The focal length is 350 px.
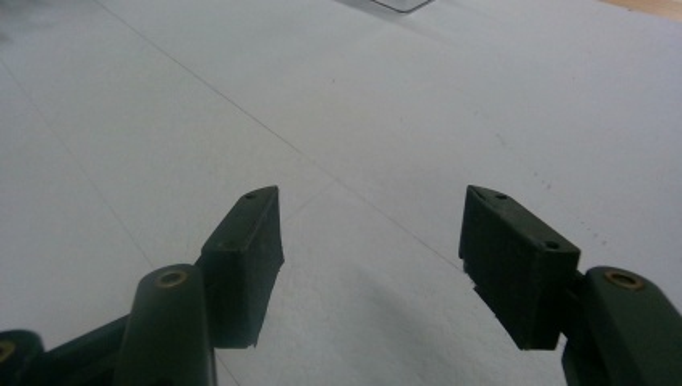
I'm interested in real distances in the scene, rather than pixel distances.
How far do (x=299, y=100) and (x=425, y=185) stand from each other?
0.101 meters

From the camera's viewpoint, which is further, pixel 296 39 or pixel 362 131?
pixel 296 39

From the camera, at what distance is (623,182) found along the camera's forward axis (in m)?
0.179

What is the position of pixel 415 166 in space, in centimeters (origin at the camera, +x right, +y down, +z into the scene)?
(4.1, -1.5, 18.7)

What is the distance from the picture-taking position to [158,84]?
24.2cm

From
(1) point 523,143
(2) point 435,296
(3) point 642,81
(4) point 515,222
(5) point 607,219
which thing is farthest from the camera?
(3) point 642,81

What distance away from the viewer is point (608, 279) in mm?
66

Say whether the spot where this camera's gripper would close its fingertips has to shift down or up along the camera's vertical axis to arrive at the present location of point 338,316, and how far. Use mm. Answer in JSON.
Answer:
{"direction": "down", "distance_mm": 40}

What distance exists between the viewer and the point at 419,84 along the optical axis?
9.22 inches

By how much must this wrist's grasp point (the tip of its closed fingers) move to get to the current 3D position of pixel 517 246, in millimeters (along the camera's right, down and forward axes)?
(30, 3, -36)

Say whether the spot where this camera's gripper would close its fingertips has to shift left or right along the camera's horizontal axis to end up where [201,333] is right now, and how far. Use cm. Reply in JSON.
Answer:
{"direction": "left", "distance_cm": 3.1}

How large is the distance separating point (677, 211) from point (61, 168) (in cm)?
31.9

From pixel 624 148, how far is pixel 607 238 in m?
0.069

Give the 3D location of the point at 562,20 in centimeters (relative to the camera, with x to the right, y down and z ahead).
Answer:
(18.4, -14.4, 28.6)

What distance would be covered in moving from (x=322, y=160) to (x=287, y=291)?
0.076m

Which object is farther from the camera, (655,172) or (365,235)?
(655,172)

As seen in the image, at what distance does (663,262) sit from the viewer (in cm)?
15.1

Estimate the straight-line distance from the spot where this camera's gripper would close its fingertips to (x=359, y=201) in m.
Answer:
0.061

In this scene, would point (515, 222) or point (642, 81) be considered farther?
point (642, 81)

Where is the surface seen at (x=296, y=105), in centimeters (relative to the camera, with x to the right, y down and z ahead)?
(-2.7, -5.7, 22.3)

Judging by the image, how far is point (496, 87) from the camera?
0.757 feet

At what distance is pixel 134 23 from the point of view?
0.305 meters

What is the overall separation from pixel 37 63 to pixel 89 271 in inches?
8.27

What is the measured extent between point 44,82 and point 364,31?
24.0cm

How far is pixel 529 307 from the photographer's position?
7.4 centimetres

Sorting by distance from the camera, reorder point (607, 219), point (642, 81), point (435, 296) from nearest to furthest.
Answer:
point (435, 296) < point (607, 219) < point (642, 81)

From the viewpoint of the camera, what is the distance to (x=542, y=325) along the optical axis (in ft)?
0.240
